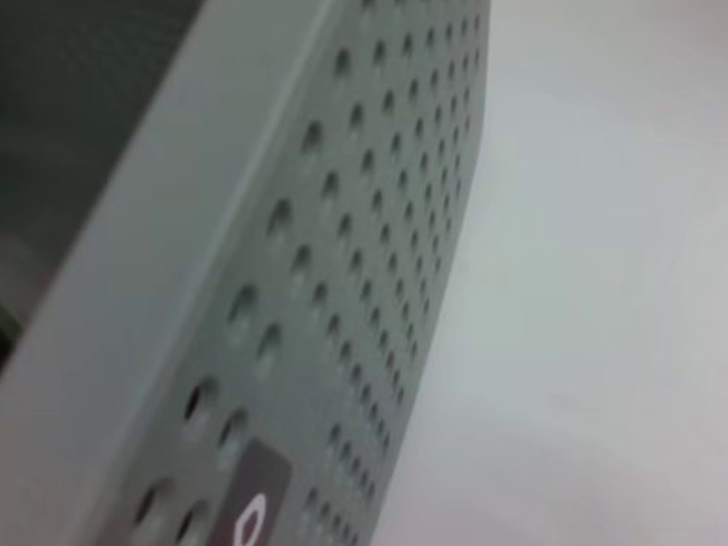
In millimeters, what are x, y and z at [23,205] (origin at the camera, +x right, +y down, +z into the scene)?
(-96, -19, 247)

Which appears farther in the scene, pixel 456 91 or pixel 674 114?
pixel 674 114

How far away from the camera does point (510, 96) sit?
245 millimetres

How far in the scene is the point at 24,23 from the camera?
0.899ft

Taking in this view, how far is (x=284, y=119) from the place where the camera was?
64 millimetres

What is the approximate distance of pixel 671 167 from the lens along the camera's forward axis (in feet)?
0.752

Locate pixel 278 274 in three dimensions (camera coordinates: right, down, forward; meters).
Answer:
(-0.009, 0.000, 0.091)

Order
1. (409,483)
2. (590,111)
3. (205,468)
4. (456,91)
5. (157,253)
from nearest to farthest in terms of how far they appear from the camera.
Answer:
(157,253) < (205,468) < (456,91) < (409,483) < (590,111)

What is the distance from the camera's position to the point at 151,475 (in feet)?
0.244

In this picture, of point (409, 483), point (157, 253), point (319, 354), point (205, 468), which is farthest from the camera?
point (409, 483)

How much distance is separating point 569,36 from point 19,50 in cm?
16.6

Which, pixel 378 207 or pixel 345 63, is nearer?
pixel 345 63

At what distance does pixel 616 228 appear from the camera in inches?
8.82

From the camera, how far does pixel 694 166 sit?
0.229m

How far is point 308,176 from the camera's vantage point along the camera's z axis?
0.304 ft

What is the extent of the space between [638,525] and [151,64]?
18.5 centimetres

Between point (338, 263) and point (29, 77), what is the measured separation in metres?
0.190

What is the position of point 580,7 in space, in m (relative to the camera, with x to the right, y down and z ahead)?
(0.063, -0.078, 0.255)

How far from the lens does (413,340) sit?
0.595 ft

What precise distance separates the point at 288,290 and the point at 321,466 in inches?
1.74

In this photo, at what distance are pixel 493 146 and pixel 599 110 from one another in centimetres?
3.1

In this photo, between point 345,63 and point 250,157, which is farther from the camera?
point 345,63

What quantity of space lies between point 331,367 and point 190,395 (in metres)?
0.046
